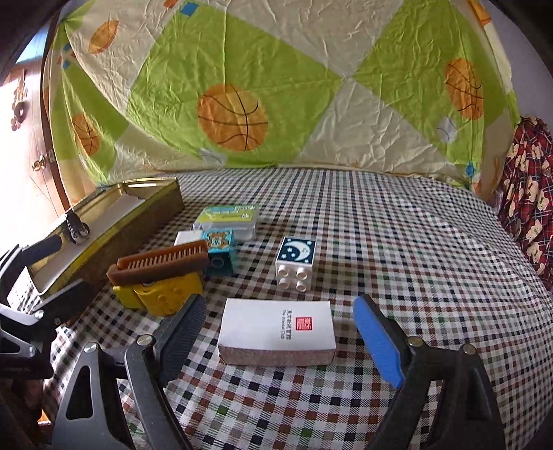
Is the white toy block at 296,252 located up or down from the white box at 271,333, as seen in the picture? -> up
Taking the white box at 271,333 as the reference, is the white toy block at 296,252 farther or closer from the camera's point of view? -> farther
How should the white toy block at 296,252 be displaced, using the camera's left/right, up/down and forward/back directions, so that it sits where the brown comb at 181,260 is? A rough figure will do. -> left by 9cm, then down by 1cm, then back by 2cm
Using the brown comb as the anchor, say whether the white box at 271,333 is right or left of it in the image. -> right
